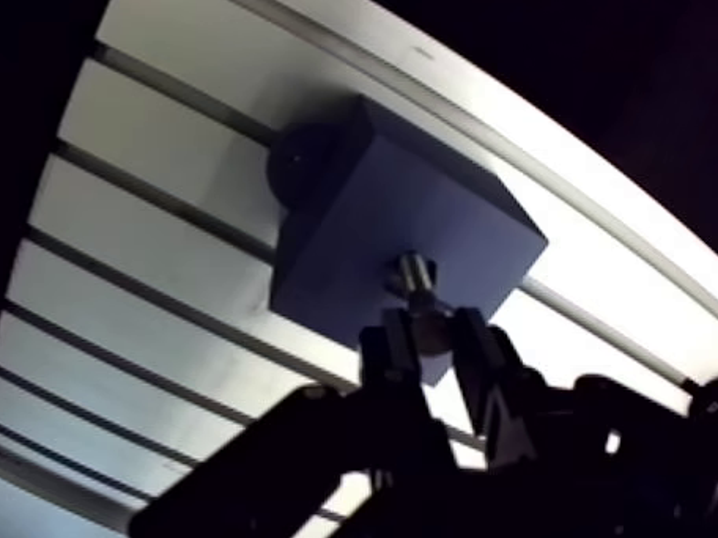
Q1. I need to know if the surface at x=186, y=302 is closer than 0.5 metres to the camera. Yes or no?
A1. Yes.

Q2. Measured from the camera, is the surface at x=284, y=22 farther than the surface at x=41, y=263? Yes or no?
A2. No.

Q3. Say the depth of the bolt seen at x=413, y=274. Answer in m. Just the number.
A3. 0.199

